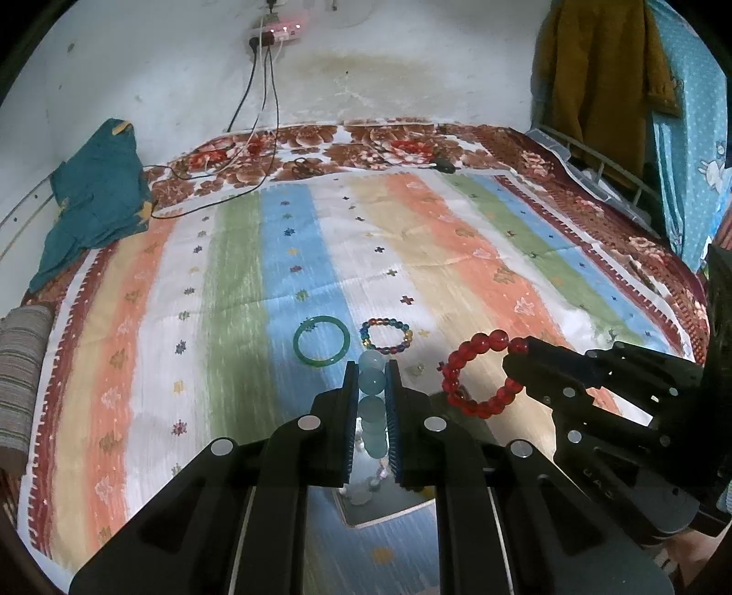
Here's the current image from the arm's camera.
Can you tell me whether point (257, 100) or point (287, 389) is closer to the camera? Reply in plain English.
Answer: Point (287, 389) is closest.
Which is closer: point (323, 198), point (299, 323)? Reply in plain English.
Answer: The closer one is point (299, 323).
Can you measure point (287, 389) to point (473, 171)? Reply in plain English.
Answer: Around 33.5in, point to point.
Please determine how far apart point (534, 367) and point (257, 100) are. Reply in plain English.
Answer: I get 40.7in.
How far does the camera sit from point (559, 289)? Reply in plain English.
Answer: Maybe 17.7in.
